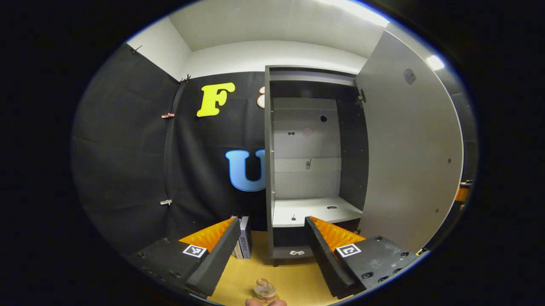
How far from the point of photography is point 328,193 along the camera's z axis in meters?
0.667

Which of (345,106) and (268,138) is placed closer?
(268,138)

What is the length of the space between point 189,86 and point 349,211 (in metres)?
1.425

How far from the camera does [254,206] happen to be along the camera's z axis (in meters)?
0.849

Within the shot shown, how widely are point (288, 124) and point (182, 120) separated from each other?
783mm

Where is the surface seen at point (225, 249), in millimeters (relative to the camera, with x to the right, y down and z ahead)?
(-39, 91, 84)

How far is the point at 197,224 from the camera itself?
84.0 cm

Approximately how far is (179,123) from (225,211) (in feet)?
2.666

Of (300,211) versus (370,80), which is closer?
(370,80)

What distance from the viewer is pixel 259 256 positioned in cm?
53.5

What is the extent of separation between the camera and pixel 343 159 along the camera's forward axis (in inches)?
24.55

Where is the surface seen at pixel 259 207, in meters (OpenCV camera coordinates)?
(-0.084, 0.405, 0.848)

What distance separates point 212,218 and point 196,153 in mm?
558

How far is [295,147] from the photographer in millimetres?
683

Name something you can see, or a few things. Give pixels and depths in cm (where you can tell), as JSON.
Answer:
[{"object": "yellow tabletop", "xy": [294, 280]}, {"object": "cabinet", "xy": [269, 170], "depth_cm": 39.2}, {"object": "small box", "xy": [243, 238], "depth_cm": 48.2}, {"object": "bottle", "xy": [264, 290]}]

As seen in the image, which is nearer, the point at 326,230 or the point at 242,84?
the point at 326,230

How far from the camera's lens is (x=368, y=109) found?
0.365 metres

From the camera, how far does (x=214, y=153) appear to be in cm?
85.4
